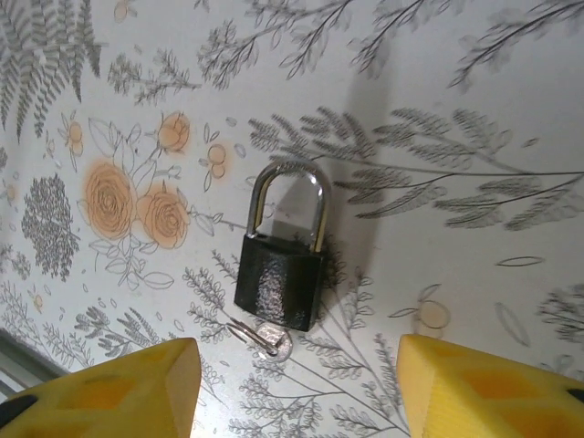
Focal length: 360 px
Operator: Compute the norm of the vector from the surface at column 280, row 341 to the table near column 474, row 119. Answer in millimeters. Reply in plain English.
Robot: Looks like 104 millimetres.
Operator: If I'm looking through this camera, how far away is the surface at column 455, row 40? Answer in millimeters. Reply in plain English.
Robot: That's 102 millimetres.
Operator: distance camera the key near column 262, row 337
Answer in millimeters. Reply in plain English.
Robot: Roughly 145 millimetres from the viewpoint.
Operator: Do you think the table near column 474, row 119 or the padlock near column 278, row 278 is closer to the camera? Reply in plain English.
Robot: Looks like the table.
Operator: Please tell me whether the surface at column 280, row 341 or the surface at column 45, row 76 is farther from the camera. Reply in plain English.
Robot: That would be the surface at column 45, row 76.
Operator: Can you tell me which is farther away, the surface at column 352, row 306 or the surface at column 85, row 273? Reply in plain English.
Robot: I'd go with the surface at column 85, row 273.
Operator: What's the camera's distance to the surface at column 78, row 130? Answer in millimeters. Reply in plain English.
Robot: I'd estimate 187 millimetres.
